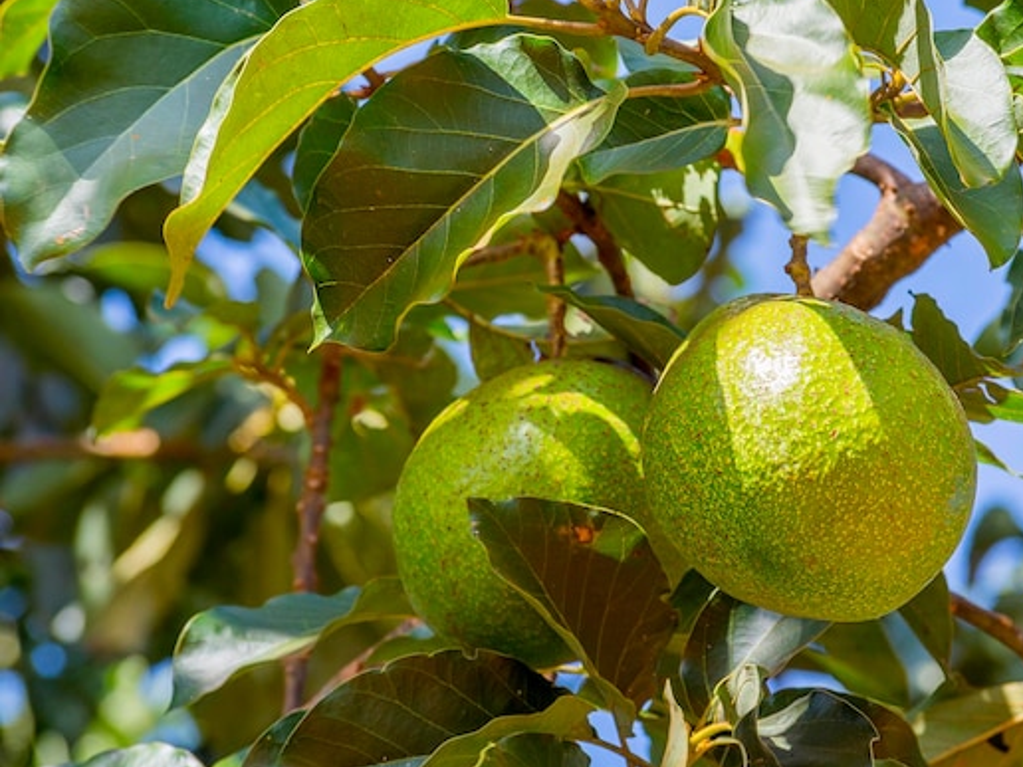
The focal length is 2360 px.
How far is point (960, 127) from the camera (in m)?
0.66
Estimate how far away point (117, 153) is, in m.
0.74
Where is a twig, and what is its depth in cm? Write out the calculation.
Position in the image: (312, 506)
Opposite edges: (288, 708), (332, 347)
Size in the image = √((332 − 288)² + (708 − 347)²) = 364 px
Real size ≈ 15.4 cm
Depth = focal length × real size / size in the image = 2360 × 15.4 / 364 = 99.8 cm
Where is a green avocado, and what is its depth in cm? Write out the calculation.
Position in the image: (809, 458)
Opposite edges: (675, 359), (944, 561)
Size in the image = √((944 − 675)² + (561 − 359)²) = 336 px
Real size ≈ 9.6 cm
Depth = focal length × real size / size in the image = 2360 × 9.6 / 336 = 67.4 cm
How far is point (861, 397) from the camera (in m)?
0.67
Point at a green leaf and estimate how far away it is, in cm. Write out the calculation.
Position in the image: (443, 175)
Opposite edges: (316, 302), (566, 52)
Size in the image = √((566 − 316)² + (302 − 52)²) = 354 px
Real size ≈ 10.7 cm
Depth = focal length × real size / size in the image = 2360 × 10.7 / 354 = 71.3 cm
